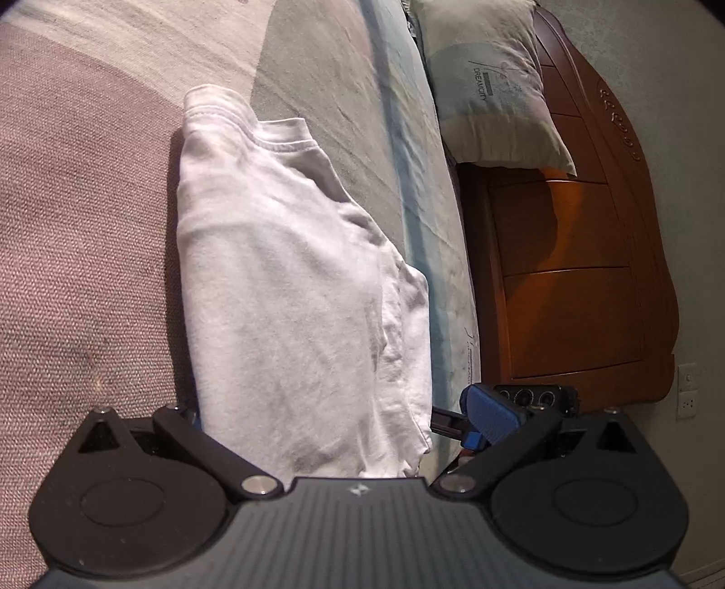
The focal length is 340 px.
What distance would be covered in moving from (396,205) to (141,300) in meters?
0.312

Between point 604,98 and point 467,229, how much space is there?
0.794m

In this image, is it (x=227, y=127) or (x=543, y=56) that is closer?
(x=227, y=127)

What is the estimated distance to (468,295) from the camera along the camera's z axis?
2.298 ft

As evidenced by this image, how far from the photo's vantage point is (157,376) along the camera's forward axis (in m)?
0.109

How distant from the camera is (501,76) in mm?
643

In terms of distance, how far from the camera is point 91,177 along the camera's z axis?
88 millimetres

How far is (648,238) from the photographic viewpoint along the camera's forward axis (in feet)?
2.306

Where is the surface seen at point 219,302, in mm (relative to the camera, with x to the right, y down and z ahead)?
(-53, -1, 121)

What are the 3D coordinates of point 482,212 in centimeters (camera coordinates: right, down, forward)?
(32.1, -24.6, 82.2)

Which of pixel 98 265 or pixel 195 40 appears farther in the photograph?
pixel 195 40

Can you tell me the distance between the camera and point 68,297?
81 millimetres

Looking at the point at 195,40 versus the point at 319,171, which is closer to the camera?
the point at 195,40

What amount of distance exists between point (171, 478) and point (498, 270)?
0.847 meters

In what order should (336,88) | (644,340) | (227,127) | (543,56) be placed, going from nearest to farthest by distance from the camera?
1. (227,127)
2. (336,88)
3. (644,340)
4. (543,56)

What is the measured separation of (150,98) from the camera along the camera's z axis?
0.354ft

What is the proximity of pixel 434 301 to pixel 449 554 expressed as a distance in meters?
0.427

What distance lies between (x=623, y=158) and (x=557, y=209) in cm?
36.7

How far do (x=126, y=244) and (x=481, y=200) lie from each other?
867mm

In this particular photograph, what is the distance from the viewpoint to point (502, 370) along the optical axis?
0.767 m

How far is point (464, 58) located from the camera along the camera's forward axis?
66.2cm

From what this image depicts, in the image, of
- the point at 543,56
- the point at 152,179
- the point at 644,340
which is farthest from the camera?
the point at 543,56

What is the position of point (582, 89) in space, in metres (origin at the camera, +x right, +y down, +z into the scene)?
(0.778, -0.760, 0.806)
